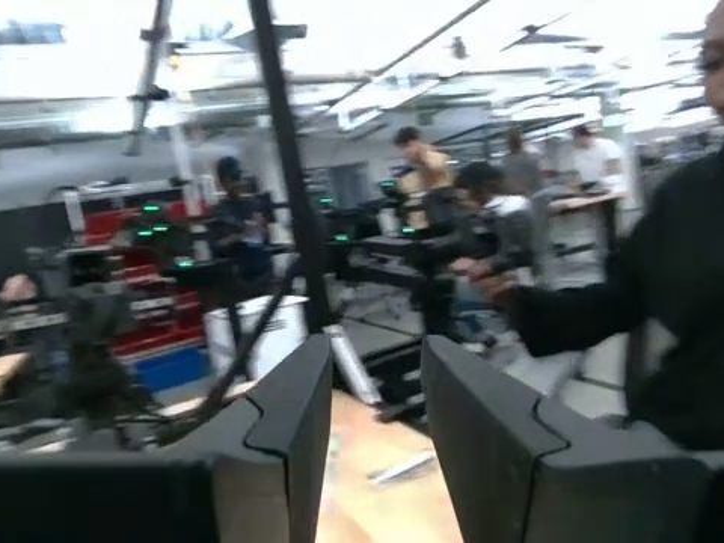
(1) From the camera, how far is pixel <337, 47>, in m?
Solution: 4.153 m
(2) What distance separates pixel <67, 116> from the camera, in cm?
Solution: 388.5 cm
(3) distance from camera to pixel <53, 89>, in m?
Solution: 3.760 m
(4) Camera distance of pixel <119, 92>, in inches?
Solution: 155.7 in
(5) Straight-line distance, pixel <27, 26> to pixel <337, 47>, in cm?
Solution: 230.8 cm
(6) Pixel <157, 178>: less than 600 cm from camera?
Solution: Yes
